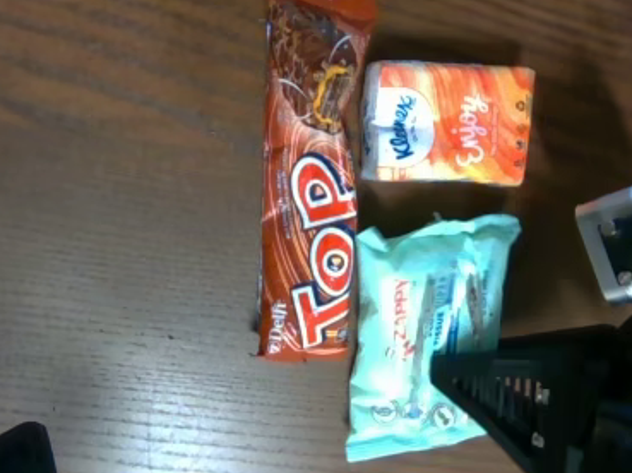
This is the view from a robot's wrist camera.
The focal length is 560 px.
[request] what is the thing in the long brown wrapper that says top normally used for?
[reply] it's eaten as a sweet snack.
[request] How wide must the gripper open to fit around the orange Kleenex pack @ column 451, row 120? Reply in plain English.
[reply] The estimated width of the orange Kleenex pack @ column 451, row 120 is 5.1 centimetres.
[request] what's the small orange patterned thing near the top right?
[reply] a pack of kleenex tissues
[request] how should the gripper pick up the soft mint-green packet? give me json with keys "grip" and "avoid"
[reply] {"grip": "close gently around the middle of the packet", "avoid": "squeezing hard or tearing the wrapper"}
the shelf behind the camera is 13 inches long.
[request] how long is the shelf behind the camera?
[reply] 13 inches
[request] What's the end-to-end length of the orange Kleenex pack @ column 451, row 120? Reply in plain English.
[reply] In real life, the orange Kleenex pack @ column 451, row 120 is about 7.5 centimetres long.
[request] Determine the distance from the mint-green tissue pack @ column 427, row 335 to the Top chocolate bar @ column 310, row 191. Reply in plain English.
[reply] The actual distance between the mint-green tissue pack @ column 427, row 335 and the Top chocolate bar @ column 310, row 191 is close to 8.6 centimetres.
